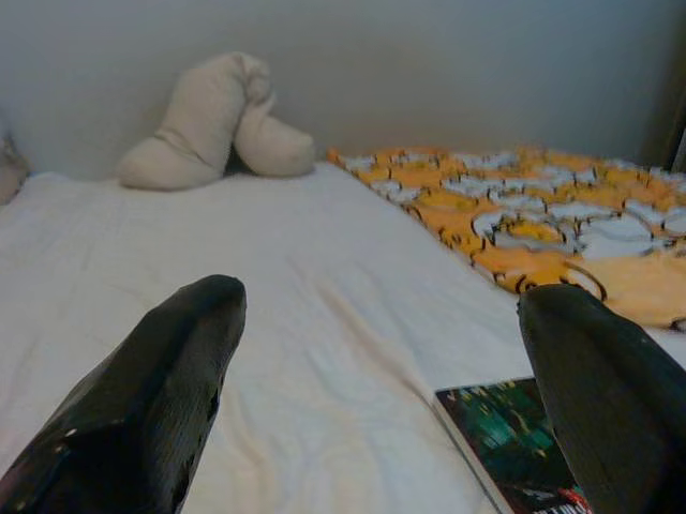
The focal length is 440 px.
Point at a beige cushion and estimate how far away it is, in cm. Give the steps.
Location: (209, 123)
Endpoints: (204, 62), (218, 179)
Size in pixels = sqrt((218 - 204)**2 + (179 - 62)**2) = 118 px
Actual size ~ 26.9 cm
Distance from the camera = focal length * actual size / size in pixels = 440 * 26.9 / 118 = 100.3 cm
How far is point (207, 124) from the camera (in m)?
1.00
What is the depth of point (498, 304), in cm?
54.5
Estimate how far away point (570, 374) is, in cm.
8.0
